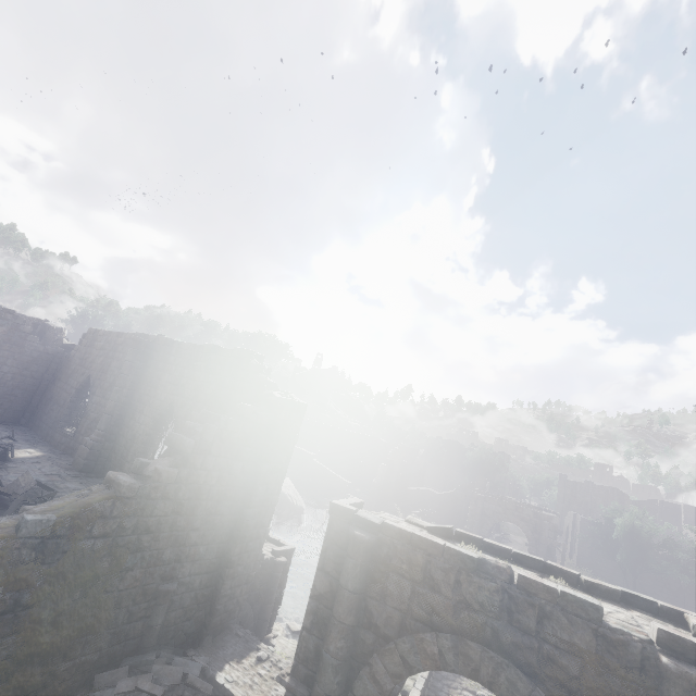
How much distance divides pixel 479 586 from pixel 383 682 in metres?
2.72

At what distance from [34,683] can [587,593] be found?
11.6 meters

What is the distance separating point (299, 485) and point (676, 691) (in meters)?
40.2

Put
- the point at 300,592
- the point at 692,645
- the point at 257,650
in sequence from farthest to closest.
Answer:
the point at 300,592, the point at 257,650, the point at 692,645

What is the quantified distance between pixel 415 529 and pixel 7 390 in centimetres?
2520

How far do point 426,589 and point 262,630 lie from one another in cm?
838

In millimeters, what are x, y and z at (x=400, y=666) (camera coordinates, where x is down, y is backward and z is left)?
(6338, -6934, -1051)

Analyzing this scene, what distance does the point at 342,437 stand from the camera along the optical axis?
54.3 meters

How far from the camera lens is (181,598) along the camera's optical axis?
9742 mm

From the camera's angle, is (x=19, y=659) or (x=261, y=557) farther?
(x=261, y=557)

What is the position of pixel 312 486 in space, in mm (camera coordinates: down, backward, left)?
(17120, -42969, 4364)

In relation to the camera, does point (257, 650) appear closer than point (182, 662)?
No

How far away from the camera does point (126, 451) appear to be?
51.4ft

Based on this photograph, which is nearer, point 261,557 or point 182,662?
point 182,662

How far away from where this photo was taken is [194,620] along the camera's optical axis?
1010 cm

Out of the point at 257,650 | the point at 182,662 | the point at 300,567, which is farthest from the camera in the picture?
the point at 300,567

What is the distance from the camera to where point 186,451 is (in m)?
9.34

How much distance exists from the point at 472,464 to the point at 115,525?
73.5 m

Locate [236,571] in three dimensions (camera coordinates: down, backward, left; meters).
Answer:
(7.01, -10.92, 3.50)

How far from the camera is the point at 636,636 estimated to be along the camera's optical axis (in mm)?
5859

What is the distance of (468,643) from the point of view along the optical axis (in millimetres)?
6621

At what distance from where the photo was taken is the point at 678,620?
7211 mm

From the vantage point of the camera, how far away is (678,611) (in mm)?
7242
